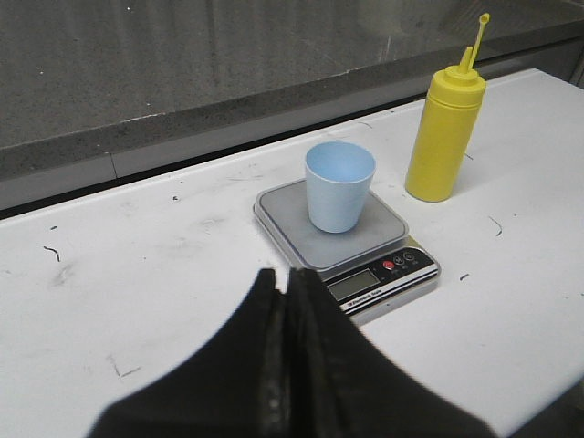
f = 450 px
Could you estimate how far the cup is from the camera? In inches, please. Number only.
19.9
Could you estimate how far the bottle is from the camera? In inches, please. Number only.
20.0
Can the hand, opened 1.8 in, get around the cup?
no
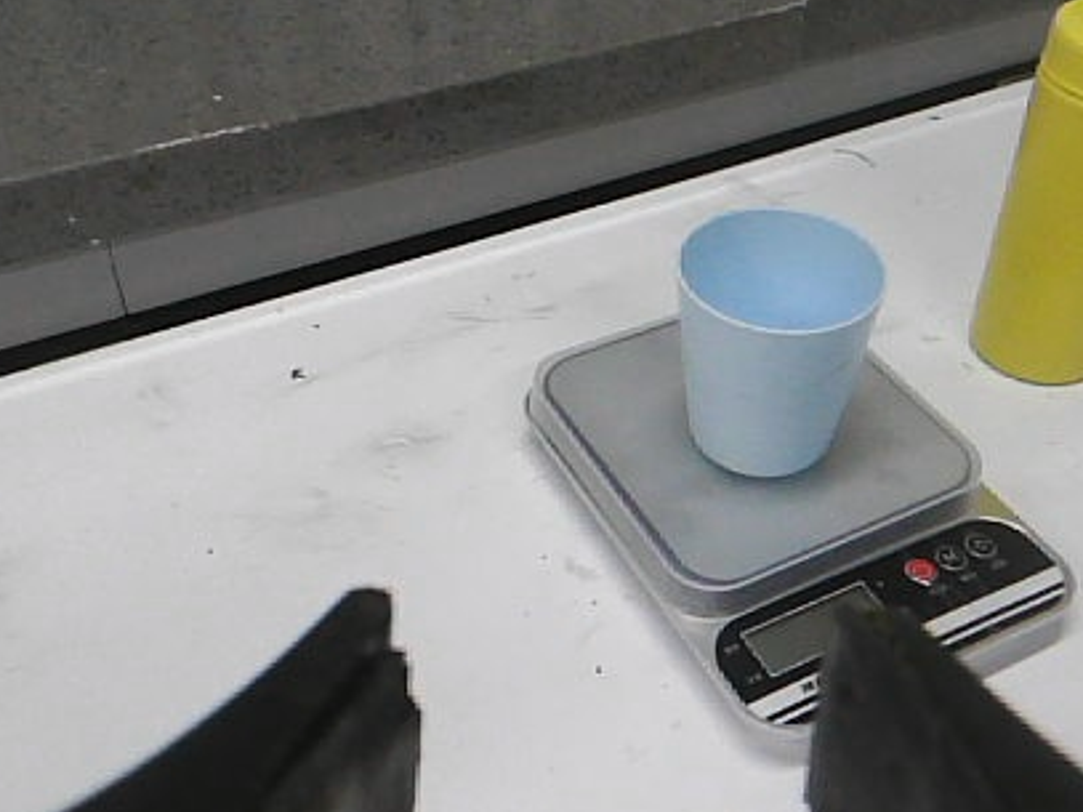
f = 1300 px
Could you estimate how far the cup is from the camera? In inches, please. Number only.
19.9
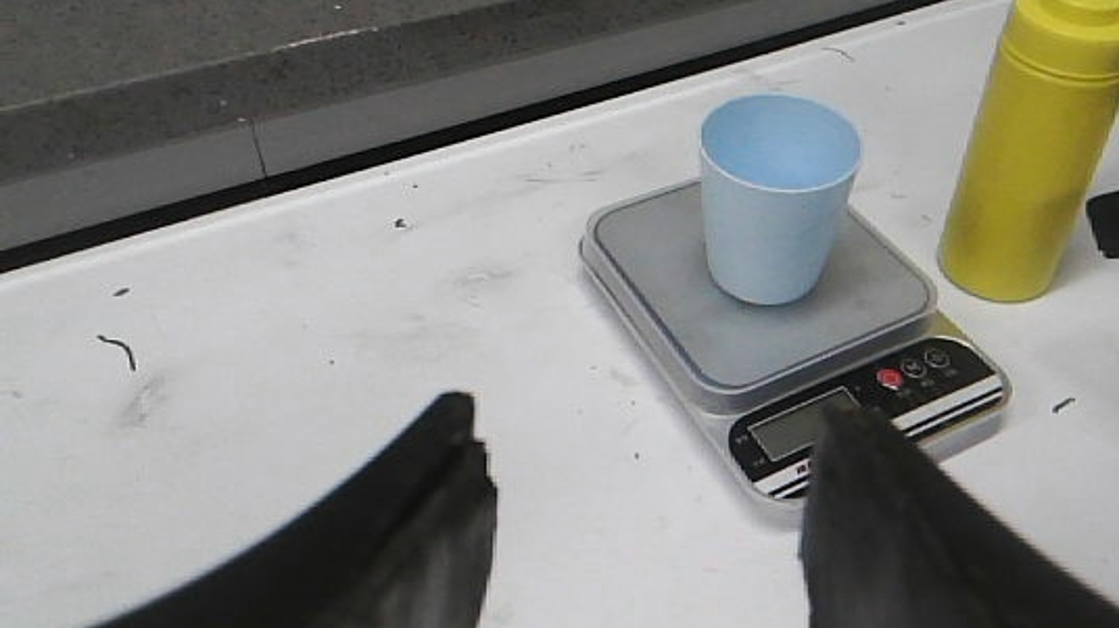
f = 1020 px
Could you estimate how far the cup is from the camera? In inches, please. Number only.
20.0
